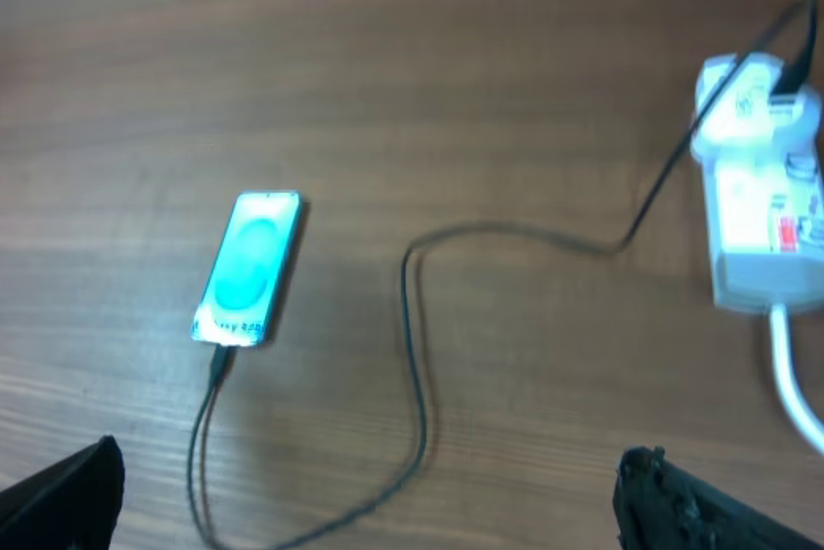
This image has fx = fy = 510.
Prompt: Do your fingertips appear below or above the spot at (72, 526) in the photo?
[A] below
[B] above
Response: B

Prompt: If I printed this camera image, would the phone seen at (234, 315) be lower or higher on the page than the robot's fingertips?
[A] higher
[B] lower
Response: A

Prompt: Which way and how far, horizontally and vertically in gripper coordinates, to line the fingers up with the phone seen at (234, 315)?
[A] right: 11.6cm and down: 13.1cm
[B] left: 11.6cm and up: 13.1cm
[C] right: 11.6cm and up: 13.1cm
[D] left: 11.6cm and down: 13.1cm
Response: D

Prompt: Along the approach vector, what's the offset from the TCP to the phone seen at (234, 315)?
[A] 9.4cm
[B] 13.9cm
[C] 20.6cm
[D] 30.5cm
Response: D

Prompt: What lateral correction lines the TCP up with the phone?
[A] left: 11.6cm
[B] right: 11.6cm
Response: A

